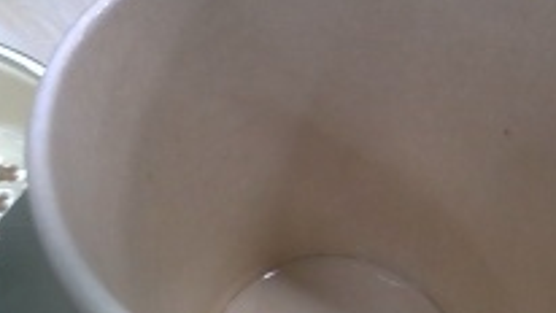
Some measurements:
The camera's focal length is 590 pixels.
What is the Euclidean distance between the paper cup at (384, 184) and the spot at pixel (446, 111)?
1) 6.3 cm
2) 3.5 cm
2)
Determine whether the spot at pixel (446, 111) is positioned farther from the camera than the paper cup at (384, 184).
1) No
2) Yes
1)
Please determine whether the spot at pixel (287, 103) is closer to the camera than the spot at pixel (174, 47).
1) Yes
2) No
2)
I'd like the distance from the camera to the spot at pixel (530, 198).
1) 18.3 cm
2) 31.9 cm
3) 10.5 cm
3)
